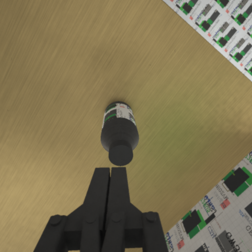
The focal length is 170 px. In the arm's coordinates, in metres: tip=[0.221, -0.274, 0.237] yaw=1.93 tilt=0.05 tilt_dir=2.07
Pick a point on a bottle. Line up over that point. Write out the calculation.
Bottle: at (119, 133)
Where the gripper would land: (113, 92)
Error right in the image: about 0.008 m
Error up in the image: about -0.027 m
Image right, in the arm's axes = (cos(yaw), sin(yaw)) = (cos(1.93), sin(1.93)) = (-0.352, 0.936)
Image up, in the arm's axes = (-sin(yaw), cos(yaw)) = (-0.936, -0.352)
Move = error right * image right + error up * image up = 0.008 * (-0.352, 0.936) + (-0.027) * (-0.936, -0.352) = (0.022, 0.017) m
Target = tip + move = (0.221, -0.274) + (0.022, 0.017) = (0.243, -0.257) m
Length of the move = sqrt(0.022^2 + 0.017^2) = 0.028 m
Lined up before the move (within 0.02 m)? 0.028 >= 0.02, so no
